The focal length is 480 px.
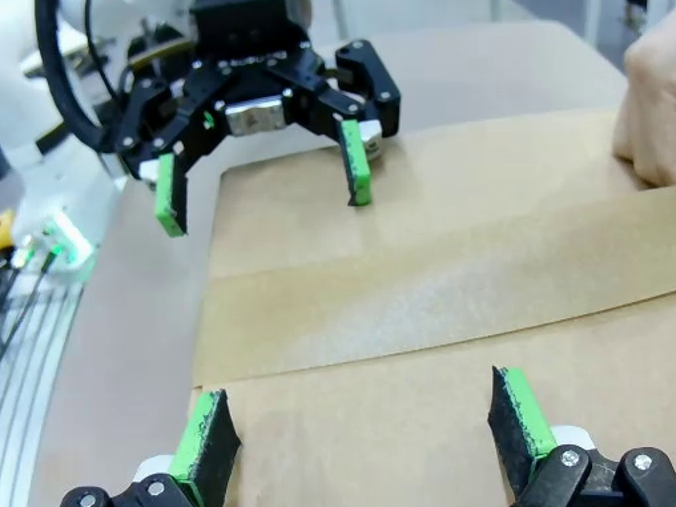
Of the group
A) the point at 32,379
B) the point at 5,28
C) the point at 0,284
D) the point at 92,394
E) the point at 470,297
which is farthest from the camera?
the point at 0,284

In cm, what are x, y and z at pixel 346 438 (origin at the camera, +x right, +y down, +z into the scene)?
(0.3, 5.7, 14.2)

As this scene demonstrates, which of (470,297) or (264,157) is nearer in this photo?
(470,297)

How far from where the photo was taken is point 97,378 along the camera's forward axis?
318 mm

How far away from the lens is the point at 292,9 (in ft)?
0.801

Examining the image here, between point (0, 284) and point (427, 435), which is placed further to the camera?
point (0, 284)

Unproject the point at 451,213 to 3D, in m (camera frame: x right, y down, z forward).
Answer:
(0.052, -0.018, 0.217)

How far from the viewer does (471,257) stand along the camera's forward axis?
0.195 meters

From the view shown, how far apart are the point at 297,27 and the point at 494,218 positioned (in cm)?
14.9

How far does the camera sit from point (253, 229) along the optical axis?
22.9 centimetres

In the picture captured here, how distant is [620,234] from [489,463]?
0.398 ft

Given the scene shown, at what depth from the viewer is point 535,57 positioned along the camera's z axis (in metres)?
0.562

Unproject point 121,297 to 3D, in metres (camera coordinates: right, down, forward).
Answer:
(-0.179, 0.035, 0.374)

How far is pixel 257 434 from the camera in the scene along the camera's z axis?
148 mm

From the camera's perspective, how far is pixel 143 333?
341 millimetres

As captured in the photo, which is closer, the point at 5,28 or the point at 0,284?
the point at 5,28

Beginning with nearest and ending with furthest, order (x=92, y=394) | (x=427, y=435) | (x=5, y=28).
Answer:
(x=427, y=435) < (x=92, y=394) < (x=5, y=28)

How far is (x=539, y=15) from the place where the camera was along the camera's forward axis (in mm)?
2710

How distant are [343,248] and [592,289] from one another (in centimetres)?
10.6

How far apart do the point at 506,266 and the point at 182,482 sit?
144 millimetres

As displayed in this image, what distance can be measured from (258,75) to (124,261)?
0.234 meters

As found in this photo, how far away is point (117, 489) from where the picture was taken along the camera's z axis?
0.253 meters

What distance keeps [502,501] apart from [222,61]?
0.255m
